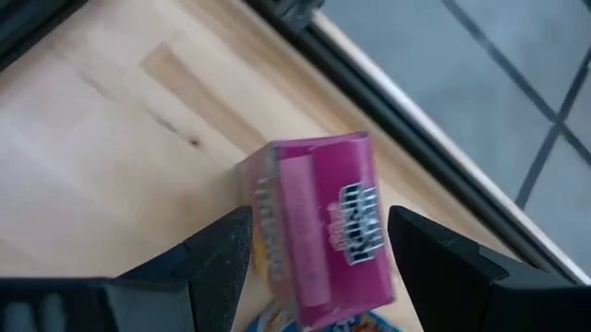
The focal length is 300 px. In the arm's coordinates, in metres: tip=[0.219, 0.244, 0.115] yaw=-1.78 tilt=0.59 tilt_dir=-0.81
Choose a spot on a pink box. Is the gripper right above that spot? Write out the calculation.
Pink box: at (308, 176)
Where the gripper would land: (318, 220)
Offset right in the picture ~ -0.005 m
Offset up in the picture ~ 0.017 m
Picture right, in the arm's axes = (cos(yaw), sin(yaw)) = (cos(-1.78), sin(-1.78)) = (-0.208, -0.978)
Picture up, in the arm's axes = (-sin(yaw), cos(yaw)) = (0.978, -0.208)
Move = offset right * picture right + offset up * picture up = -0.005 * (-0.208, -0.978) + 0.017 * (0.978, -0.208) = (0.018, 0.001) m
New position = tip + move = (0.219, 0.244) + (0.018, 0.001) = (0.237, 0.245) m
Distance to move = sqrt(0.018**2 + 0.001**2) = 0.018 m
Lined up (within 0.02 m)? 0.018 < 0.02, so yes
